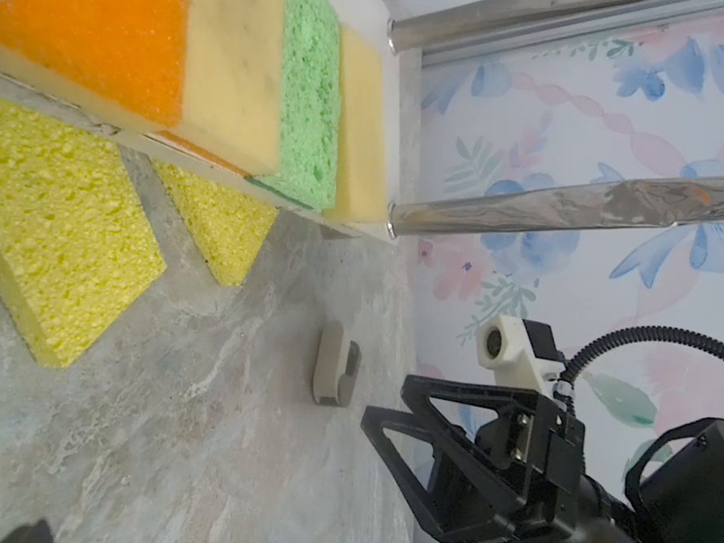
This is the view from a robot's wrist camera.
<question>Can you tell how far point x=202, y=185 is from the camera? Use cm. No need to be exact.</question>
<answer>~31 cm.</answer>
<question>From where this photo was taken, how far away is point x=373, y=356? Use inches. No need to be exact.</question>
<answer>~24 in.</answer>
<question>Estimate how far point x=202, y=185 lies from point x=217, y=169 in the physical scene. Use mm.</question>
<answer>~70 mm.</answer>
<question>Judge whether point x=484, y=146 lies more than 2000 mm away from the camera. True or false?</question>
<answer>False.</answer>
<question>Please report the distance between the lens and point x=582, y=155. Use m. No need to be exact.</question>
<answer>~0.81 m.</answer>
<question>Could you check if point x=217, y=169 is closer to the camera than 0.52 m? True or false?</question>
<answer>True.</answer>
